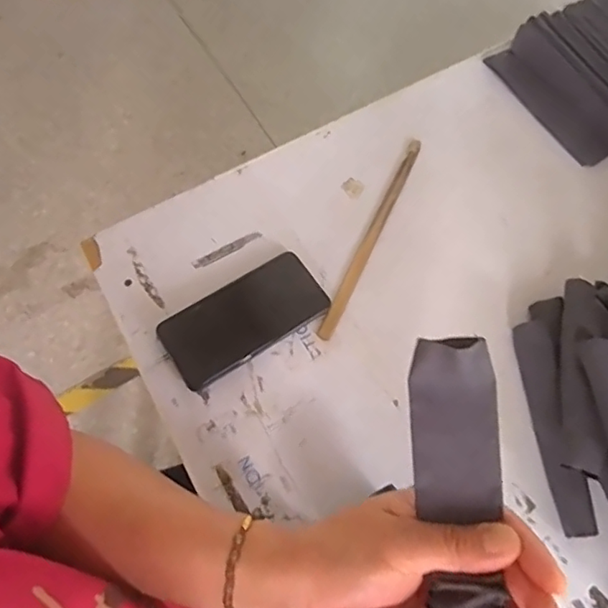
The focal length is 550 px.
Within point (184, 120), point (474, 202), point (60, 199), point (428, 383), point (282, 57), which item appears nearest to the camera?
point (428, 383)

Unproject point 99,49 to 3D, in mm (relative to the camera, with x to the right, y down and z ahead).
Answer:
(-690, -858, 1759)

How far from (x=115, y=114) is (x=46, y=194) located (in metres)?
0.38

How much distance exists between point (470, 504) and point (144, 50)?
183.7 centimetres

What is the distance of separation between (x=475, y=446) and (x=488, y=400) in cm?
2.6

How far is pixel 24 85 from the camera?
1.71 m

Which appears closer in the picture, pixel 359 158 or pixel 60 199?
pixel 359 158

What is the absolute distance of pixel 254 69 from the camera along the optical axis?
199.7 centimetres

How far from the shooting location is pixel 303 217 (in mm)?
615

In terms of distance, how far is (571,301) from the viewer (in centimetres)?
56.9

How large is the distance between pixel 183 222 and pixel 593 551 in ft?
1.62

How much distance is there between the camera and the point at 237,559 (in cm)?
32.2

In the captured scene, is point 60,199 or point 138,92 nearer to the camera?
point 60,199

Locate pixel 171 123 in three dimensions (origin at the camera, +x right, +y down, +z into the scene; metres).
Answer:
(-0.399, -0.542, 1.598)

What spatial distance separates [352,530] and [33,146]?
169.4cm

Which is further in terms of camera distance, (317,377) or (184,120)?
(184,120)

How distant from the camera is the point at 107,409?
4.178 feet

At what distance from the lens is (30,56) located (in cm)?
175.1

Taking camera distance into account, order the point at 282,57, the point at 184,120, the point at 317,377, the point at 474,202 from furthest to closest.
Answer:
1. the point at 282,57
2. the point at 184,120
3. the point at 474,202
4. the point at 317,377

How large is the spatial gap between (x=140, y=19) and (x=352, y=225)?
157.0 centimetres

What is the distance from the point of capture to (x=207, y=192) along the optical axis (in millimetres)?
612

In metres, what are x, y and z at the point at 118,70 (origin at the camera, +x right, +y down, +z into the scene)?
(-0.612, -0.771, 1.732)

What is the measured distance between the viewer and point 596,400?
50.2 cm
